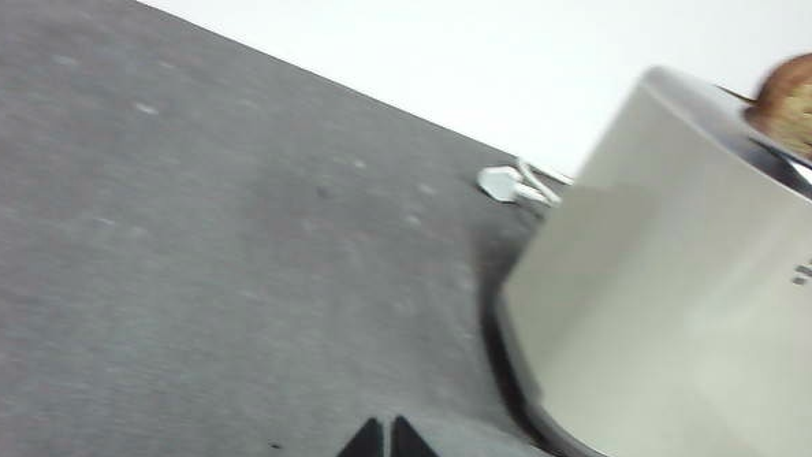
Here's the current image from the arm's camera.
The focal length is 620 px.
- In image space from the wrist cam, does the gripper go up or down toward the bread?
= up
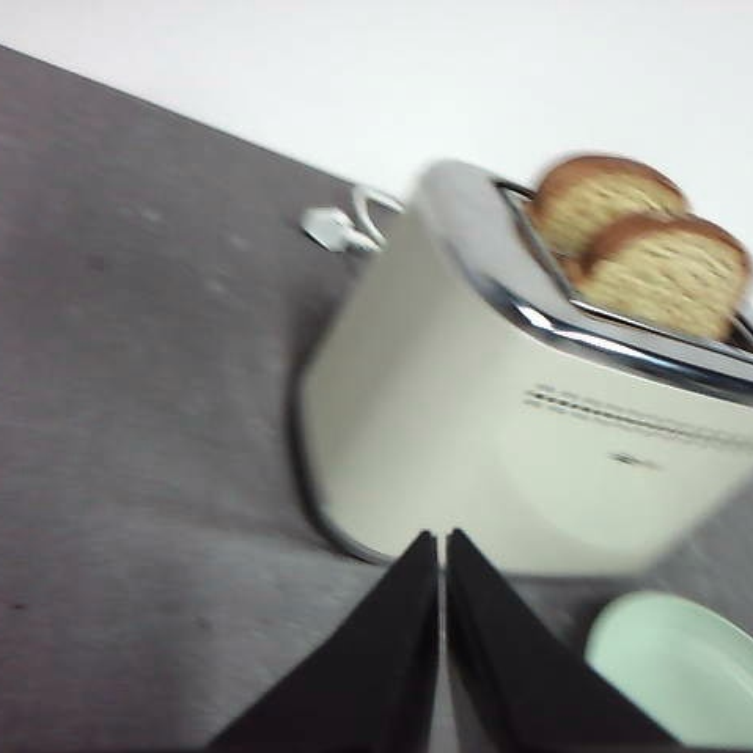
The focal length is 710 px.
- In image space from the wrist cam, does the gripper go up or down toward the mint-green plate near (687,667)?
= down
